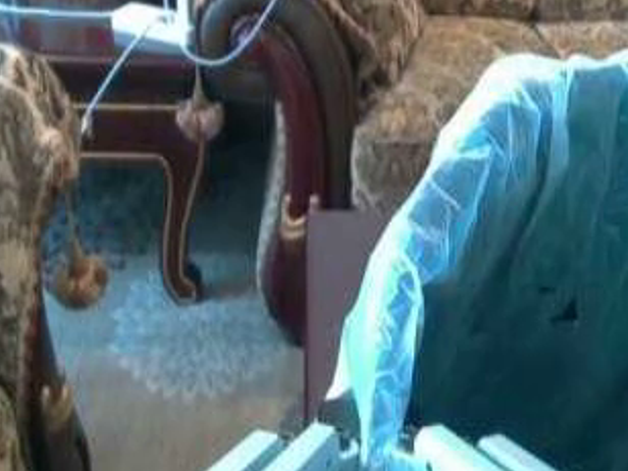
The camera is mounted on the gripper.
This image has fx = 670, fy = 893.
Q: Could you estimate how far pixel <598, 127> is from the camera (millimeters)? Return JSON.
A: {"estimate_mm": 222}
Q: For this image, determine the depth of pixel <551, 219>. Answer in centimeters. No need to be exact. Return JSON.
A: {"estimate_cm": 23}
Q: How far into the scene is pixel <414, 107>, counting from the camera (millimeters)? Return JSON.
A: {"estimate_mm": 1393}
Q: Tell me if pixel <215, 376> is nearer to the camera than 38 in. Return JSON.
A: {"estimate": false}
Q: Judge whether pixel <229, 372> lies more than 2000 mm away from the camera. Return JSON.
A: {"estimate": false}
